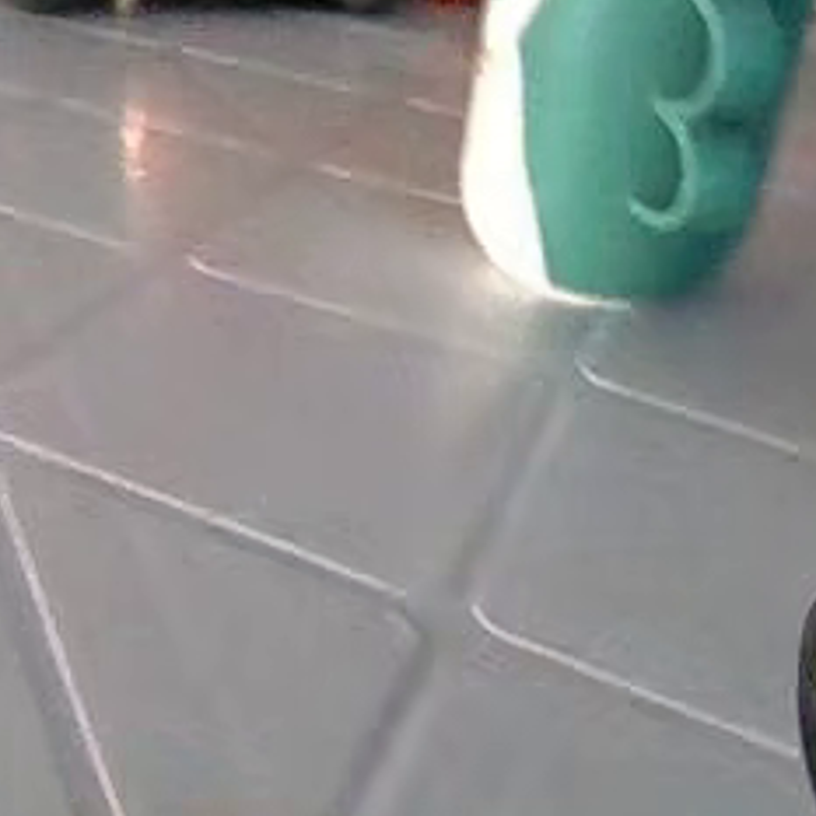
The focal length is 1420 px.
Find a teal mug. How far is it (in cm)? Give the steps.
Location: (646, 19)
Edges: (482, 63), (777, 125)
Apparent size = √((777 - 482)² + (125 - 63)²) = 301 px
True size ≈ 7.1 cm
Depth = focal length · true size / apparent size = 1420 · 7.1 / 301 = 33.5 cm
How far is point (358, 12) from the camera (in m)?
0.677
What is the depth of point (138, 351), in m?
0.323
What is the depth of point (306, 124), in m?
0.494
